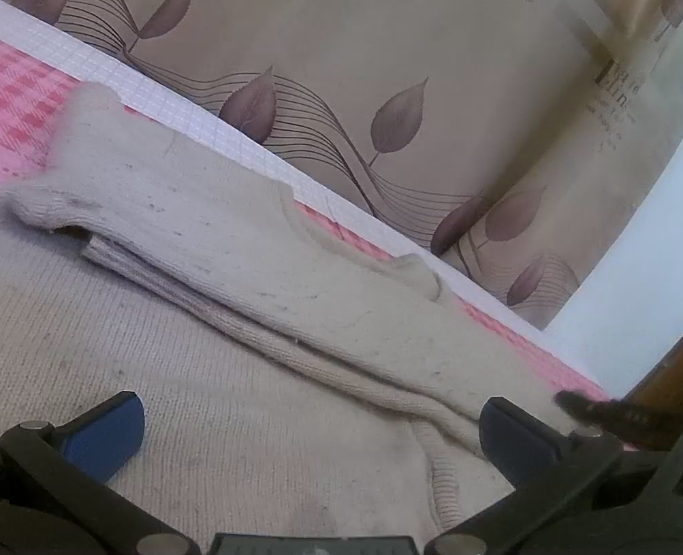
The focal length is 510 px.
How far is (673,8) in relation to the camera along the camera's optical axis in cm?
41.9

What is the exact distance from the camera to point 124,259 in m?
0.184

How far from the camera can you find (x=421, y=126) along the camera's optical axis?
1.730 ft

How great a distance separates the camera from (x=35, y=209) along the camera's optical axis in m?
0.161

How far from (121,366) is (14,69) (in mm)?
256

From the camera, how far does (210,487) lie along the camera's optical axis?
0.141 m

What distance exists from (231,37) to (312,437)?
0.379m

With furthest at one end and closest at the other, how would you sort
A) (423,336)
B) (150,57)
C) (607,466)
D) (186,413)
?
(150,57)
(423,336)
(186,413)
(607,466)

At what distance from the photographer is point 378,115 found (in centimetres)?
51.2

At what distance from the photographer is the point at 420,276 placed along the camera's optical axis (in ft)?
1.331

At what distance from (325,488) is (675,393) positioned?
3.605 ft

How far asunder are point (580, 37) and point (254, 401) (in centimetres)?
53.2

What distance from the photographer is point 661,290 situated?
75.1 centimetres

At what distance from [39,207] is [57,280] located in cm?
2.9

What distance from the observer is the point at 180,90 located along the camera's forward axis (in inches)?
17.59

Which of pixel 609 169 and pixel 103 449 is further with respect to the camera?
pixel 609 169

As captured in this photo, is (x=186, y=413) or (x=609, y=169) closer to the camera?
(x=186, y=413)

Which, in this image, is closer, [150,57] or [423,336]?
[423,336]

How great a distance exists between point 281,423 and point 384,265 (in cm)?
22.7

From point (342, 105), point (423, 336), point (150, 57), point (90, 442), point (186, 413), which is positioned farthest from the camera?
point (342, 105)

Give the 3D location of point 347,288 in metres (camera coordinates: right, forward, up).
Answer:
(0.003, 0.293, -0.006)

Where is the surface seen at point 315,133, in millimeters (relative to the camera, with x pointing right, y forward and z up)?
(-26, 511, 147)

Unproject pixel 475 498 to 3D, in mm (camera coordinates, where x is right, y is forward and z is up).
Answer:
(66, 225, -106)
